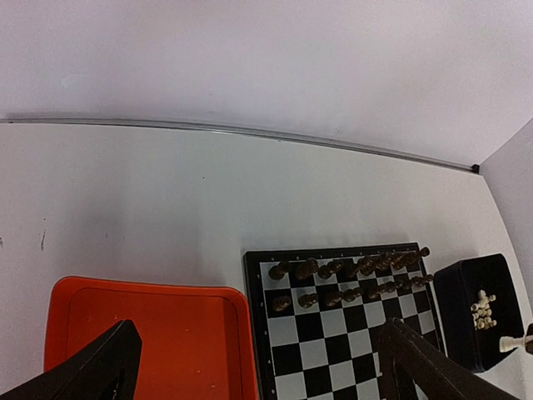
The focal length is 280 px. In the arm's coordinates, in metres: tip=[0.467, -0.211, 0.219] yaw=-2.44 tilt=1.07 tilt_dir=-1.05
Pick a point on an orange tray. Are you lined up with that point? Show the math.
Orange tray: at (195, 332)
Where the gripper would land if it went straight down: (195, 354)
Gap right in the image ≈ -0.001 m
Gap up in the image ≈ 0.023 m
Image right, in the arm's axes = (cos(yaw), sin(yaw)) = (cos(-2.44), sin(-2.44)) = (-0.764, -0.645)
Image up, in the arm's axes = (-sin(yaw), cos(yaw)) = (0.645, -0.764)
Move = gap right × image right + gap up × image up = -0.001 × (-0.764, -0.645) + 0.023 × (0.645, -0.764) = (0.016, -0.017) m
Goal = tip + move = (0.467, -0.211) + (0.016, -0.017) = (0.483, -0.228) m
Length of the move = √(0.016² + (-0.017)²) = 0.023 m
Lined up (within 0.02 m)? 0.023 ≥ 0.02, so no
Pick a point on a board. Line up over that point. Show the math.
Board: at (317, 350)
Where the gripper would land if it went straight down: (195, 354)
Gap right in the image ≈ 0.131 m
Gap up in the image ≈ 0.007 m
Image right, in the arm's axes = (cos(yaw), sin(yaw)) = (cos(-2.44), sin(-2.44)) = (-0.764, -0.645)
Image up, in the arm's axes = (-sin(yaw), cos(yaw)) = (0.645, -0.764)
Move = gap right × image right + gap up × image up = 0.131 × (-0.764, -0.645) + 0.007 × (0.645, -0.764) = (-0.096, -0.090) m
Goal = tip + move = (0.467, -0.211) + (-0.096, -0.090) = (0.371, -0.301) m
Length of the move = √((-0.096)² + (-0.090)²) = 0.132 m
Lined up already (within 0.02 m)? 0.132 ≥ 0.02, so no
